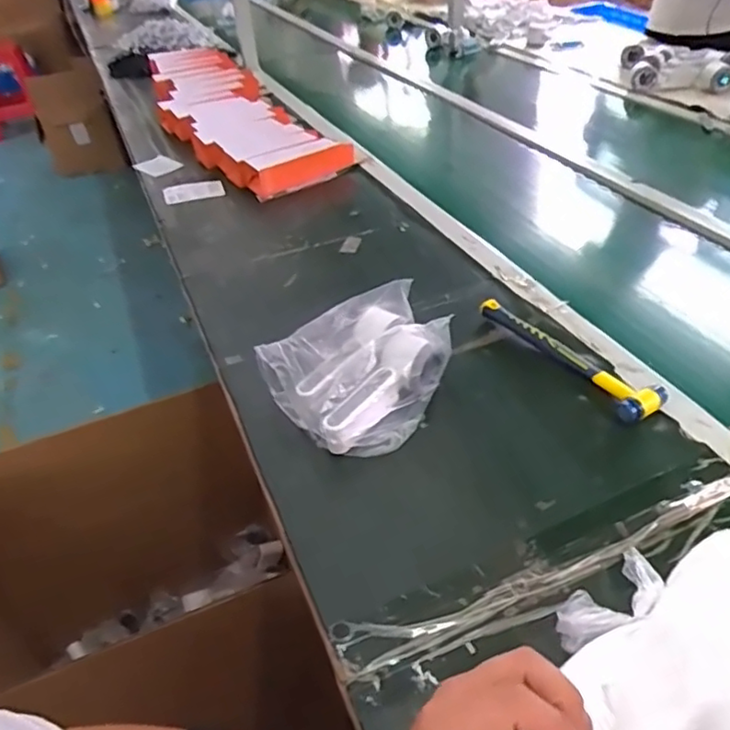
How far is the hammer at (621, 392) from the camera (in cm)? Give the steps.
Edge pixels: (479, 309), (662, 406)
Real size across the view ≈ 24.0 cm
Size in the image = √((662 - 479)² + (406 - 309)²) = 207 px
Focal length ≈ 620 px
Distance from the camera = focal length × real size / size in the image = 620 × 24.0 / 207 = 71.9 cm
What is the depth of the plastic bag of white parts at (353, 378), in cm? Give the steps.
Edge pixels: (277, 406), (452, 314)
Real size across the view ≈ 21.5 cm
Size in the image = √((452 - 277)² + (406 - 314)²) = 198 px
Distance from the camera = focal length × real size / size in the image = 620 × 21.5 / 198 = 67.3 cm
